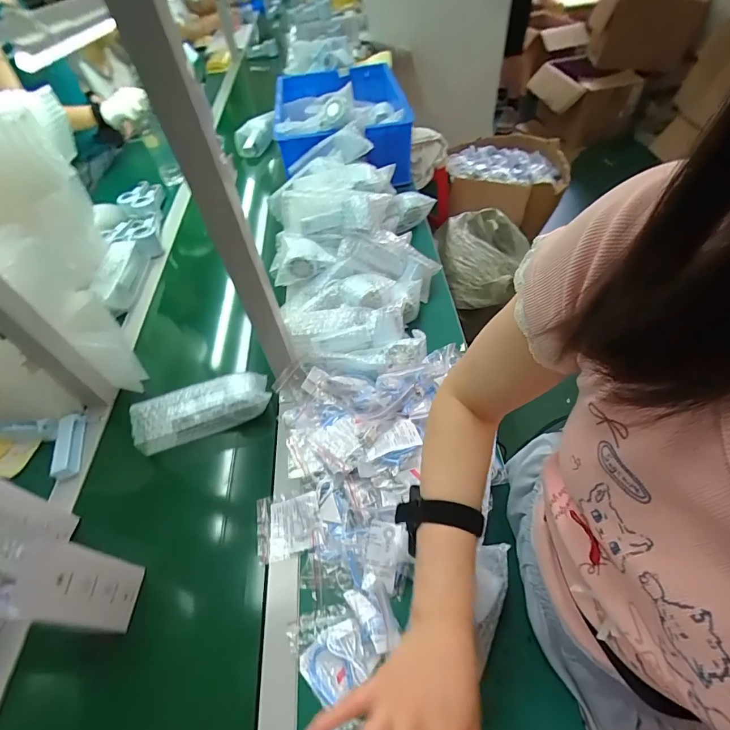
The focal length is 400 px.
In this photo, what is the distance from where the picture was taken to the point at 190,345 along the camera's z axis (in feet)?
3.66

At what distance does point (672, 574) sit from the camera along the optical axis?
20.6 centimetres

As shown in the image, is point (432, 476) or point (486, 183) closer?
point (432, 476)

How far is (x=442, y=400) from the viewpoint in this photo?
393mm

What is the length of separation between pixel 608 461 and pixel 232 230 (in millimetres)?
446

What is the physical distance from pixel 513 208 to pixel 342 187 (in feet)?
3.28

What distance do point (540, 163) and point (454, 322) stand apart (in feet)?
4.08

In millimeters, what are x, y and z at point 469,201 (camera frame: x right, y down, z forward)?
(406, -634, 1547)

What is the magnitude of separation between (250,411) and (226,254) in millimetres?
259

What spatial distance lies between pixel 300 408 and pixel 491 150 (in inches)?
65.49

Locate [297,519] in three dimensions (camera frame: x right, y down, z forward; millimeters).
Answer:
(-93, 211, 548)

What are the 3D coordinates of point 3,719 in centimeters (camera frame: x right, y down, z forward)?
(-45.8, 44.9, 50.6)

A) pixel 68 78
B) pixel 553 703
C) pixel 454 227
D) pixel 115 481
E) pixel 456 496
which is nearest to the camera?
pixel 456 496

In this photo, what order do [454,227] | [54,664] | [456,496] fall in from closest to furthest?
[456,496] → [54,664] → [454,227]

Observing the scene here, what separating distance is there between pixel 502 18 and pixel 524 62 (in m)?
0.35

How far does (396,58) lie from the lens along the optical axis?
4.489ft

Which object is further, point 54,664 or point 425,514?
point 54,664

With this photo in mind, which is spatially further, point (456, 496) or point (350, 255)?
point (350, 255)

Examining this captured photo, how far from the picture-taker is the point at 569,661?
414 mm

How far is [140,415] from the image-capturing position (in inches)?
24.26

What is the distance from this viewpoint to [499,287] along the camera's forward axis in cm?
124.2

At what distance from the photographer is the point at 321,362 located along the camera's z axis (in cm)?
64.8

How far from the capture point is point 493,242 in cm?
147.3
